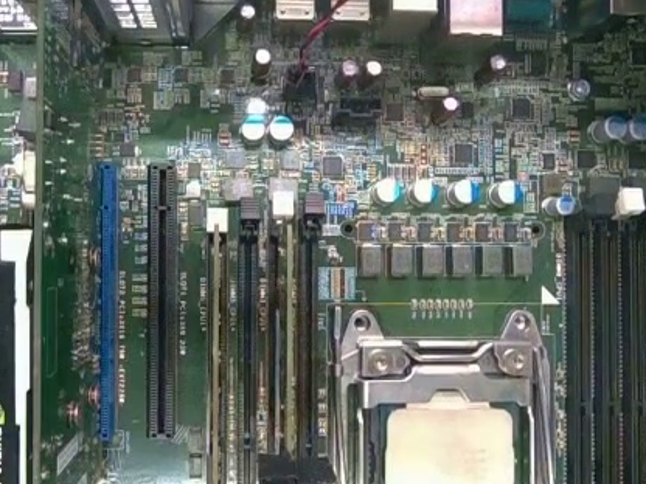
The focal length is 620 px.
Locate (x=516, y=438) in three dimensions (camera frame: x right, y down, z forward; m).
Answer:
(0.065, 0.067, 0.217)

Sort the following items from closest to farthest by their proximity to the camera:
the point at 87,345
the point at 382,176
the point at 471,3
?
the point at 87,345
the point at 471,3
the point at 382,176

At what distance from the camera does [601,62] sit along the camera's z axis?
23.0cm

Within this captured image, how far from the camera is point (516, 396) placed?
21.3 centimetres

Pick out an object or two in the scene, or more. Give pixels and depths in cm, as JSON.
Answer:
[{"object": "silver processor socket", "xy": [443, 449], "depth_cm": 20.8}]

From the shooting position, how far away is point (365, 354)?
208 millimetres

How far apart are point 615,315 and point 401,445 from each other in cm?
8.8

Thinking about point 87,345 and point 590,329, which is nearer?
point 87,345

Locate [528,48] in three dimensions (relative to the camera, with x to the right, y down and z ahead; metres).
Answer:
(0.072, -0.068, 0.226)

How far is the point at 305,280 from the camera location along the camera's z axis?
0.210 metres

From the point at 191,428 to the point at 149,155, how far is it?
0.094 m

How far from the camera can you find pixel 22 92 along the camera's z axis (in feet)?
0.652

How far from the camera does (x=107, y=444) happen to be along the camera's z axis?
0.199 metres

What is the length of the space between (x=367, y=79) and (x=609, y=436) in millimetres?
148

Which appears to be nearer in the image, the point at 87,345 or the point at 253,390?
the point at 87,345

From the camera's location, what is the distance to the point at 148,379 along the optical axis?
0.199m

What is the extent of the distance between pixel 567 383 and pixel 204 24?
0.581 ft

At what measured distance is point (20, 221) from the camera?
196mm
